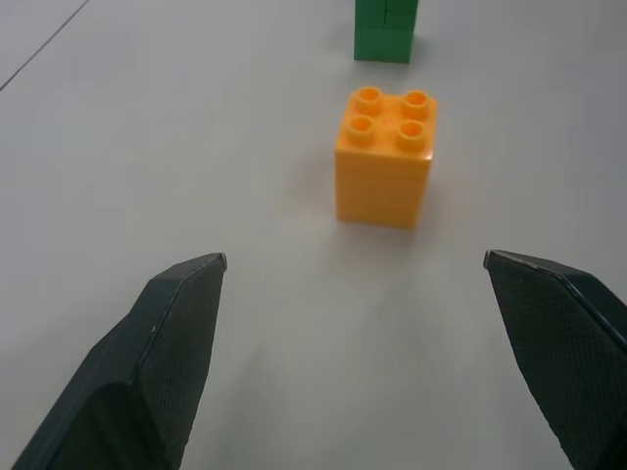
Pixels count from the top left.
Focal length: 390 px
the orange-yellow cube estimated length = 5 centimeters
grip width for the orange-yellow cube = 3 centimeters
